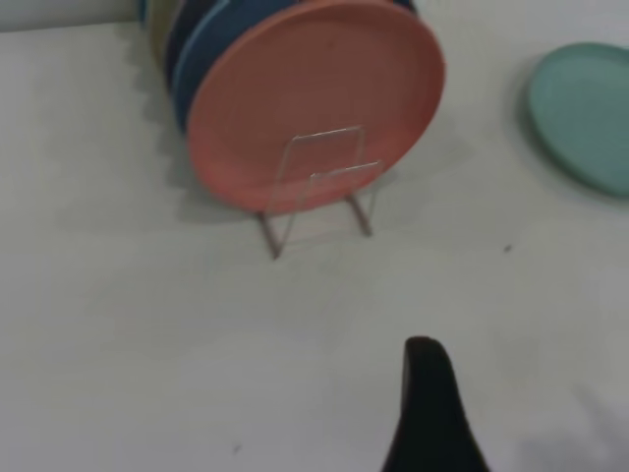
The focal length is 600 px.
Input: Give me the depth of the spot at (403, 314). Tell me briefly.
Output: About 0.490 m from the camera.
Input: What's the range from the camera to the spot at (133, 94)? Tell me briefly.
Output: 0.554 m or so.
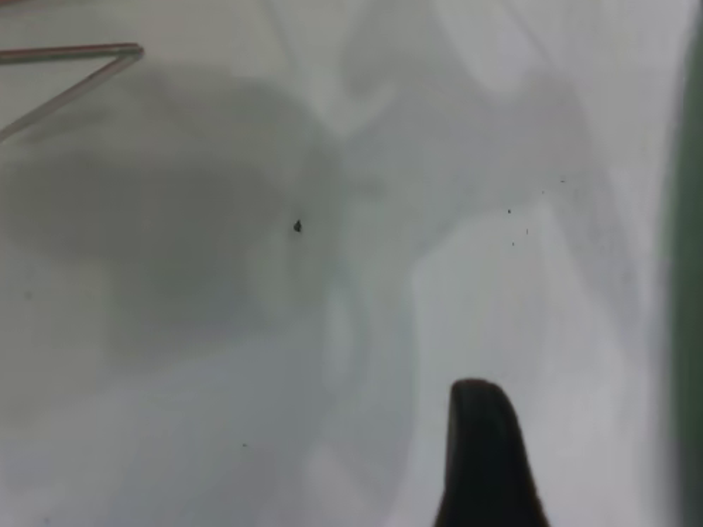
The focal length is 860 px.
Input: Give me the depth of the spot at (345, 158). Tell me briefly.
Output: About 0.352 m from the camera.
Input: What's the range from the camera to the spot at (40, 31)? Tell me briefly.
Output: 0.257 m or so.
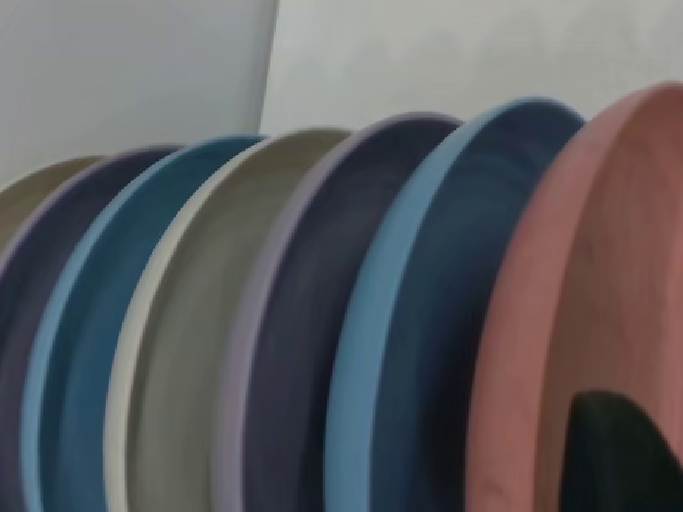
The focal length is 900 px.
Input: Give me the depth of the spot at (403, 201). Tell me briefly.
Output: About 0.233 m from the camera.
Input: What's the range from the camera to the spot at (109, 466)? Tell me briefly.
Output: 0.256 m or so.
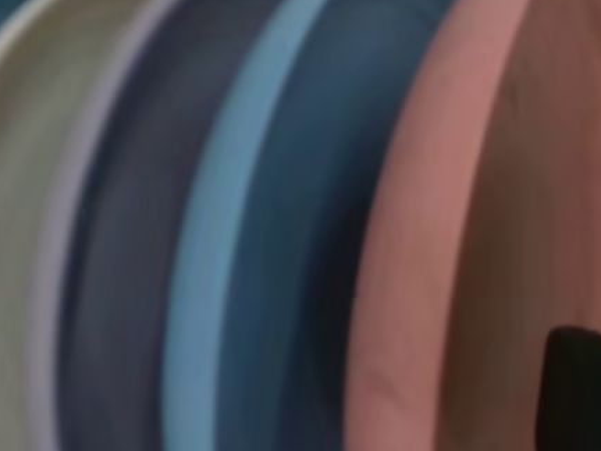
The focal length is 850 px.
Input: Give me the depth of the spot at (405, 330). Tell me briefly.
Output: About 0.128 m from the camera.
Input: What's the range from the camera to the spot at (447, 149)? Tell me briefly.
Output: 0.133 m or so.
